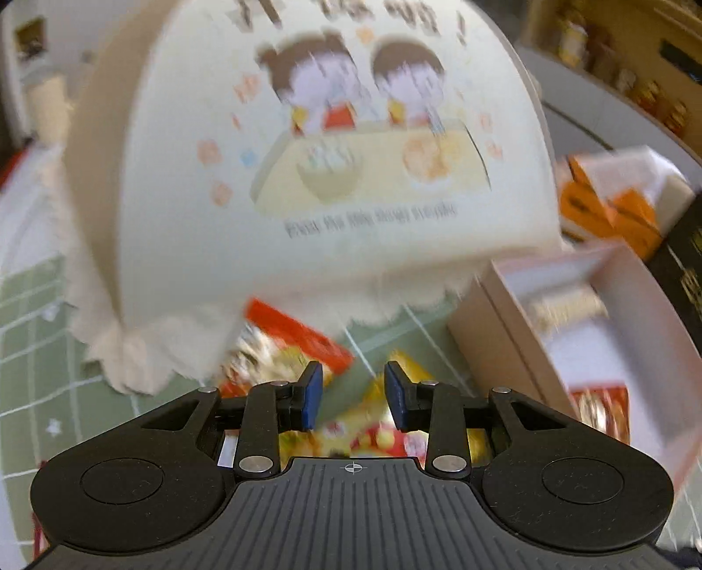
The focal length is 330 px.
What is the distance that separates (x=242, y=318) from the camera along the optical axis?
197 mm

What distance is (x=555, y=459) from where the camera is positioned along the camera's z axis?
0.181 ft

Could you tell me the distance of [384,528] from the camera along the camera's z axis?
45mm

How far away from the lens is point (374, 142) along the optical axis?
0.19m

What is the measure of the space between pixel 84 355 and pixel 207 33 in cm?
22.4

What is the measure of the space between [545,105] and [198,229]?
129.4cm

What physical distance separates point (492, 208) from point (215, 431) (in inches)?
9.07

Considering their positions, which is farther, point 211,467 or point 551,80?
point 551,80

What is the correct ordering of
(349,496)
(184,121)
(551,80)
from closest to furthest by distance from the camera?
(349,496), (184,121), (551,80)

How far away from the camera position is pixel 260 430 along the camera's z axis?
0.239ft

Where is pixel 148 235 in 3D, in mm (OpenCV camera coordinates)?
(-117, -32, 162)

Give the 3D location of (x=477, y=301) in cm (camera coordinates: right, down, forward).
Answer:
(7.6, 0.7, 18.9)

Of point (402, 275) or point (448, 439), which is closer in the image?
point (448, 439)

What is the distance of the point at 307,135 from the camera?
175 mm

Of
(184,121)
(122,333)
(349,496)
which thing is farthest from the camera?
(122,333)

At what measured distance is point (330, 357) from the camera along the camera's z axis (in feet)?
0.63

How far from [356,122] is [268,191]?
0.07 m

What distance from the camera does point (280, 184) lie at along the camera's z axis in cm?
17.9

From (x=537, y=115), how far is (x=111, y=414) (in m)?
0.39

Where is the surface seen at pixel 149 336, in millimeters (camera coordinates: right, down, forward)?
(-129, 29, 180)

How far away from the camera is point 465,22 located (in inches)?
7.20

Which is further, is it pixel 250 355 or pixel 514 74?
pixel 514 74

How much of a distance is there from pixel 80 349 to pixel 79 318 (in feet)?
0.09
